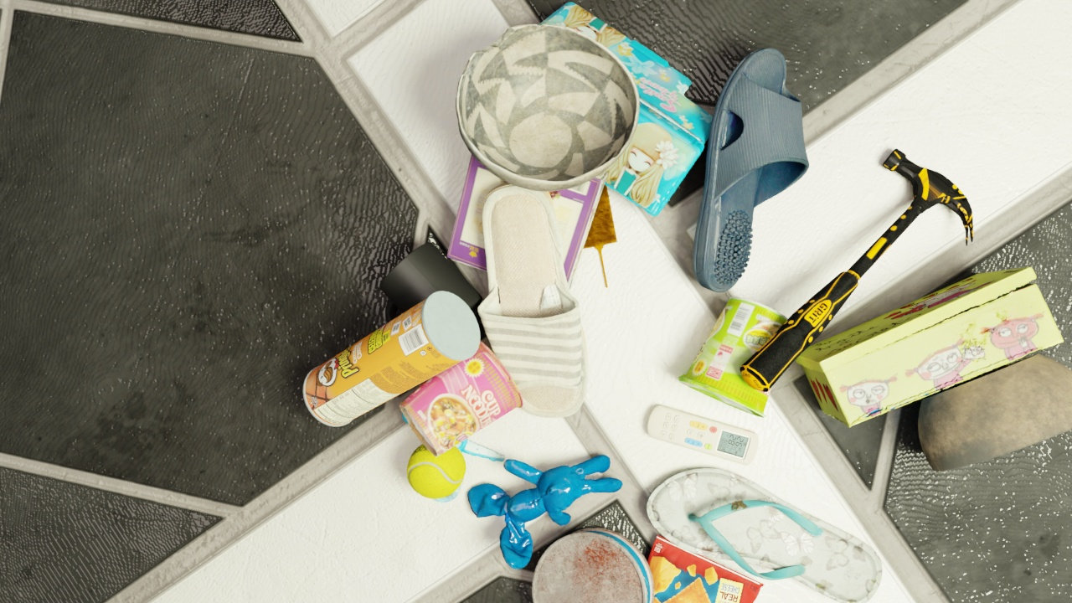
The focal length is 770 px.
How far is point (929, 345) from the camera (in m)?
0.755
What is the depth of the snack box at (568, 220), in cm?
84.8
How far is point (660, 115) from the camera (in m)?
0.791
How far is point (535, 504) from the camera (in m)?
0.827
